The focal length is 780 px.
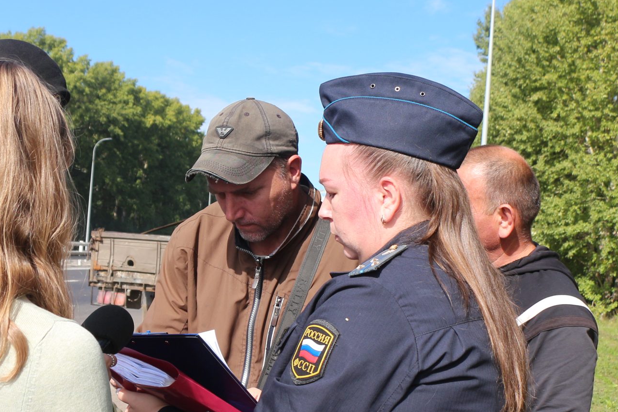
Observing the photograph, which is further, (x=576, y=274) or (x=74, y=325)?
(x=576, y=274)

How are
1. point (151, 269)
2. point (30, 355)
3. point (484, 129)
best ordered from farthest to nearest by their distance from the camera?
point (484, 129)
point (151, 269)
point (30, 355)

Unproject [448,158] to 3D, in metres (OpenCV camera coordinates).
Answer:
(0.30, -0.10, 1.75)

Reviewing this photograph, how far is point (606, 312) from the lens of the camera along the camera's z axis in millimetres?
23481

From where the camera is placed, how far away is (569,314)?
2.36 meters

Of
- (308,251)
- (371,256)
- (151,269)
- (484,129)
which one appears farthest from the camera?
(484,129)

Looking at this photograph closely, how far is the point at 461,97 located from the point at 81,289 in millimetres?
21603

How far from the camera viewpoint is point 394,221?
170 centimetres

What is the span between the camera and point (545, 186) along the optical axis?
2445 cm

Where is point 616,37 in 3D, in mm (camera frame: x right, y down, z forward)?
(8243, -4531, 22435)

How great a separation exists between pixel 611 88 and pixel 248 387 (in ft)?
73.5

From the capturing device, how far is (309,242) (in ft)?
8.86

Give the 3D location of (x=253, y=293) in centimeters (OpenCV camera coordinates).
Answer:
(-19, 31, 270)

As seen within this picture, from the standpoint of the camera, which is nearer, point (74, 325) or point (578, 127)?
point (74, 325)

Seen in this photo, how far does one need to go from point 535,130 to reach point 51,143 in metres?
23.8

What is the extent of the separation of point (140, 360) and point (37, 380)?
496mm

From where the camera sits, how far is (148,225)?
7818 cm

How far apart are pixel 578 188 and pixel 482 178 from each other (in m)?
21.6

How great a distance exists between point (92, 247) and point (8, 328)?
16.9m

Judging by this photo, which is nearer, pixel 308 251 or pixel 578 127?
pixel 308 251

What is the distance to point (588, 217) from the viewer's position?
23380mm

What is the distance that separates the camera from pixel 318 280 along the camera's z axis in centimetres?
263

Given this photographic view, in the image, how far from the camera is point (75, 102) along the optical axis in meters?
61.7
